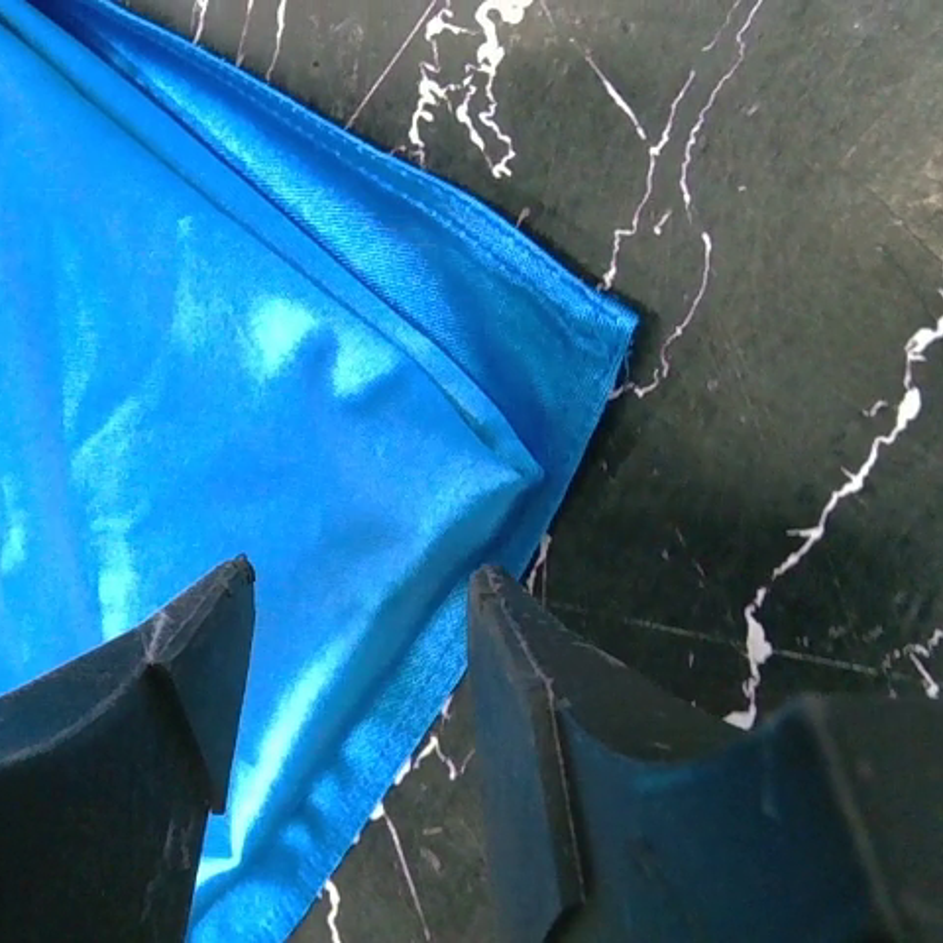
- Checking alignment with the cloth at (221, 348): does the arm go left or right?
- Left
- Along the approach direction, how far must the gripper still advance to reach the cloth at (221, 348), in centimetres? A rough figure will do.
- 7 cm
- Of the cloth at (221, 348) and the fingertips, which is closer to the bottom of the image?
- The fingertips
